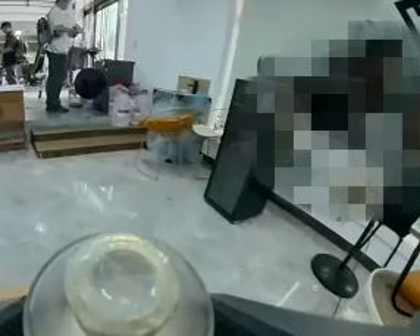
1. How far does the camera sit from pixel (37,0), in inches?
Approximately 182 inches.
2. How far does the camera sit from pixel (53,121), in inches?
Approximately 96 inches.
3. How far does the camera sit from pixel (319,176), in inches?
Approximately 84 inches.
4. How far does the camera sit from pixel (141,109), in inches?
Approximately 123 inches.
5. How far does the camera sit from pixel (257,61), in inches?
Approximately 101 inches.
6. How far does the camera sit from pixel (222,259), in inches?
Approximately 56 inches.
